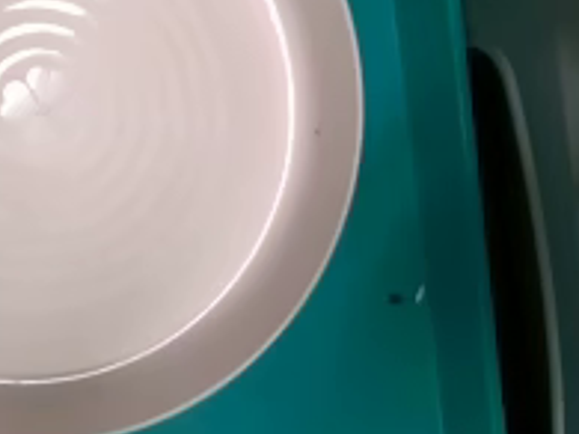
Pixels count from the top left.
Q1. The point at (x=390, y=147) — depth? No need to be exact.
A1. Roughly 13 inches.

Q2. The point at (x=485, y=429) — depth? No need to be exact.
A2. Roughly 13 inches.

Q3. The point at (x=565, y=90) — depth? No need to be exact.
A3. Roughly 11 inches.

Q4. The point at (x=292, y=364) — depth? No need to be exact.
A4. Roughly 12 inches.

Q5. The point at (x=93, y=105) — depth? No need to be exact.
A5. Roughly 11 inches.

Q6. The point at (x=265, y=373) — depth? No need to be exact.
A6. Roughly 12 inches.

